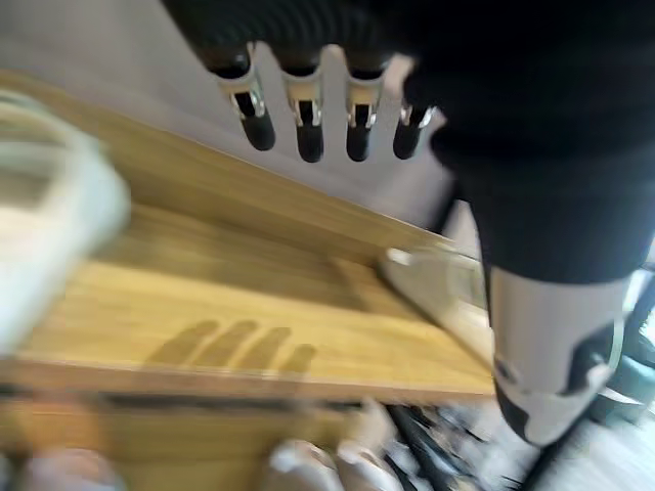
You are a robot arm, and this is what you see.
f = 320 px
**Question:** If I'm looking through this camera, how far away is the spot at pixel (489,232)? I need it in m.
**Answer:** Depth: 0.077 m.

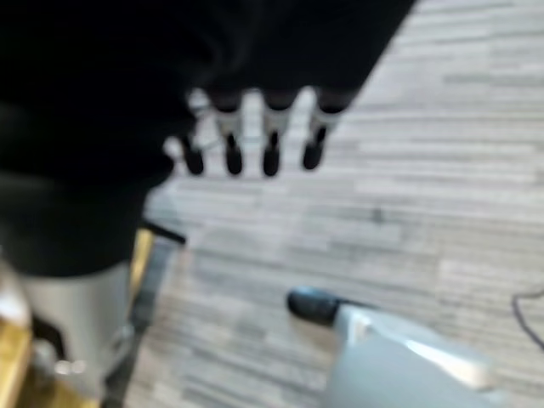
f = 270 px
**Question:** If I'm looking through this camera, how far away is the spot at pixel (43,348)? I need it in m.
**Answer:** Depth: 0.134 m.

